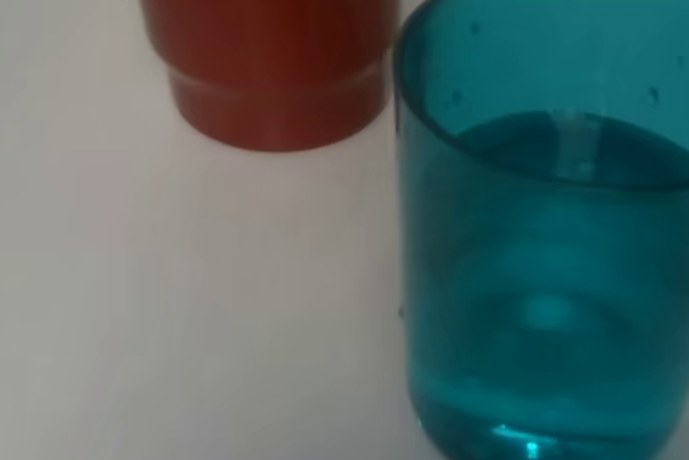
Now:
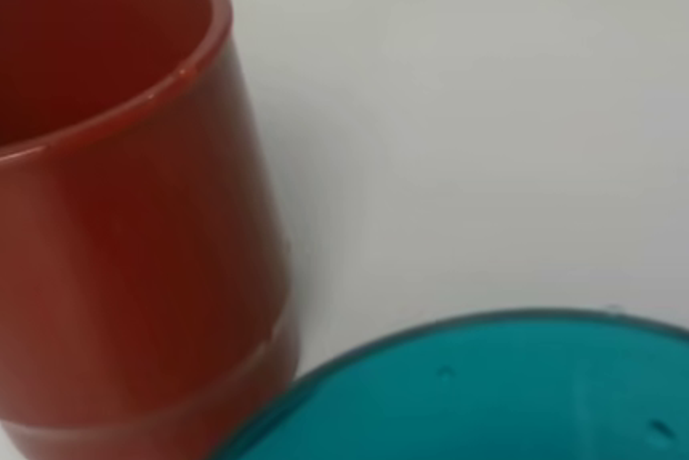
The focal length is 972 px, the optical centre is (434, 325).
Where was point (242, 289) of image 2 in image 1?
[369, 12]
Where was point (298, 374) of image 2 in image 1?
[383, 104]
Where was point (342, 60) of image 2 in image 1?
out of view
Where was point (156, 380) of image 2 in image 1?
[302, 63]
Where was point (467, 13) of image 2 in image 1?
out of view
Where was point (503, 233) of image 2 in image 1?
hidden
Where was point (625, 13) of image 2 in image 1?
out of view
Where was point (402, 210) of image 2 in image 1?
hidden
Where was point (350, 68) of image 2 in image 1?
out of view
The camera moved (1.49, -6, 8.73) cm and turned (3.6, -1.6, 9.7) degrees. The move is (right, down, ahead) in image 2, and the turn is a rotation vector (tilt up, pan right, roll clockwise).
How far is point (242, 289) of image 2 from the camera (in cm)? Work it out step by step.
Match in image 1: (369, 12)
Lens distortion: small
With the camera's turn undone = (369, 12) rotated by (-3.6, 1.6, -9.7) degrees = (351, 91)
Parallax in y = 91 − 289 = -198 px
Pixels from centre = 91 − 325 = -234 px
Depth = (focal length × move down − pixels from centre × move ahead) ÷ parallax = (972 × (-6) − (-234) × 8.73) ÷ (-198) = (-5832 − (-2042.82)) ÷ (-198) = -3789.18 ÷ (-198) = 19.1 cm
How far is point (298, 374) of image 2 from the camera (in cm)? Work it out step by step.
Match in image 1: (383, 104)
Lens distortion: small
With the camera's turn undone = (383, 104) rotated by (-3.6, 1.6, -9.7) degrees = (380, 177)
Parallax in y = 177 − 374 = -197 px
Pixels from centre = 177 − 325 = -148 px
Depth = (focal length × move down − pixels from centre × move ahead) ÷ parallax = (972 × (-6) − (-148) × 8.73) ÷ (-197) = (-5832 − (-1292.04)) ÷ (-197) = -4539.96 ÷ (-197) = 23.0 cm
